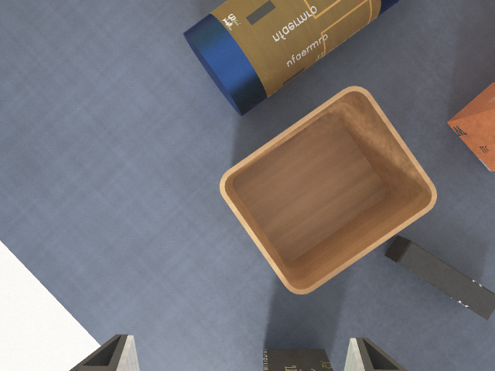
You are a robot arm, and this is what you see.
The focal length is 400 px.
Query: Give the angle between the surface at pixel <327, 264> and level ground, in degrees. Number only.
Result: 90
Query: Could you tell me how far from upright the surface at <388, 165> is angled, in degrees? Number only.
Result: 0
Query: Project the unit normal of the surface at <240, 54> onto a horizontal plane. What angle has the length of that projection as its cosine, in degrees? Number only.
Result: 76
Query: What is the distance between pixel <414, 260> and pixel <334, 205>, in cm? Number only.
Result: 4.8
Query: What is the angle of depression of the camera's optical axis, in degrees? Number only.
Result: 88
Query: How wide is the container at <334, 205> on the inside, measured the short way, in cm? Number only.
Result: 5.6
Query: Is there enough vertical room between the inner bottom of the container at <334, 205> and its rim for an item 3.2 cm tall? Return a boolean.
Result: true
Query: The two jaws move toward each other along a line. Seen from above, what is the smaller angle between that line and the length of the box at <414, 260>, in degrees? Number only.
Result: 32
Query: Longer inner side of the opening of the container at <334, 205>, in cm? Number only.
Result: 6.8
